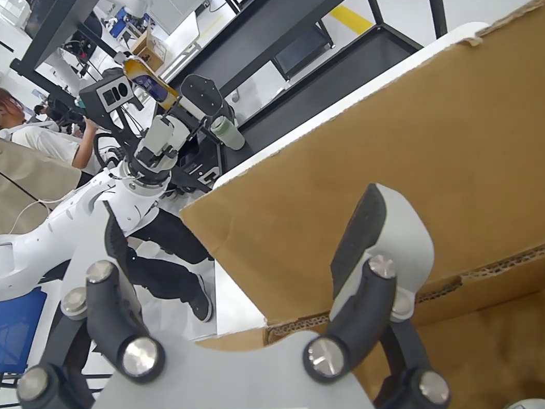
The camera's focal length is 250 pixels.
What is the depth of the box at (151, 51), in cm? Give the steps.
Physical size: about 19.9 cm
Endpoints: (137, 39), (163, 61)
Size in pixels = sqrt((163 - 137)^2 + (61 - 39)^2) = 34 px
Depth = focal length * physical size / size in pixels = 250 * 19.9 / 34 = 146.3 cm
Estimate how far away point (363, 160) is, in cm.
13.2
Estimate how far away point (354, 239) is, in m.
0.090
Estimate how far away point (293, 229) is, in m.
0.162
